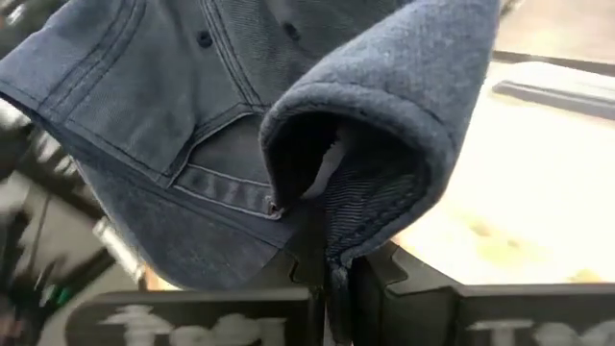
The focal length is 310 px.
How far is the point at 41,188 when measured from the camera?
61.5 centimetres

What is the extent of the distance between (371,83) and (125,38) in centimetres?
16.7

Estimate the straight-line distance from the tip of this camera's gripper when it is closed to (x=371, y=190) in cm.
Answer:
3.3

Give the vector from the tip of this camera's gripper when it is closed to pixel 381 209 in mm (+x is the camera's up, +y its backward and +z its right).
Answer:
(10, 34, 7)

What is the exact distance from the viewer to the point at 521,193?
413mm

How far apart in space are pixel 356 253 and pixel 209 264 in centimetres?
9.0

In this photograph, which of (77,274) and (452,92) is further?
(77,274)

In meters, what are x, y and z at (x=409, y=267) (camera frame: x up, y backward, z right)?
(-0.020, -0.066, 0.022)

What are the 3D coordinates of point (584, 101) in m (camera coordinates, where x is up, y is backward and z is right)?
(0.101, -0.443, 0.399)

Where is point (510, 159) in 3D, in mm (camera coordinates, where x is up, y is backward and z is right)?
(19, -454, 300)

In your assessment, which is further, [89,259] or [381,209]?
[89,259]

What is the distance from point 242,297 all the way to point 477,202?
1.542 ft

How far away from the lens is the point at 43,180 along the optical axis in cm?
61.3

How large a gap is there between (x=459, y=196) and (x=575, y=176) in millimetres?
137

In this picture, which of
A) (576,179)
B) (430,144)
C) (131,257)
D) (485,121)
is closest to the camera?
(430,144)

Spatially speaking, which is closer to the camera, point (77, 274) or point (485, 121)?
point (485, 121)

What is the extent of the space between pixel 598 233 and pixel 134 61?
473 mm

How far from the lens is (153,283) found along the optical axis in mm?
645

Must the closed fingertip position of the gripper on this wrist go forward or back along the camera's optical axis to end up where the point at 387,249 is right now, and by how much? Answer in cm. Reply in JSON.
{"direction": "back", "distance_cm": 3.4}

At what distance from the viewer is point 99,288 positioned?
0.727m

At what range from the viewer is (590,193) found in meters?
0.374

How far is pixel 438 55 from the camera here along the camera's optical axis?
0.069 meters

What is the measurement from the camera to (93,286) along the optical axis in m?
0.744

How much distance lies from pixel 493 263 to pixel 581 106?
0.277 metres

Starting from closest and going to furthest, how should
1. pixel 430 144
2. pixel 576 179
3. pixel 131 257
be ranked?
pixel 430 144 → pixel 576 179 → pixel 131 257

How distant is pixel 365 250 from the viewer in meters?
0.075

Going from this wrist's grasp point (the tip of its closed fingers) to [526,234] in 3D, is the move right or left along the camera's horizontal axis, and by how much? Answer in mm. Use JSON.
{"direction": "right", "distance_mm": 257}
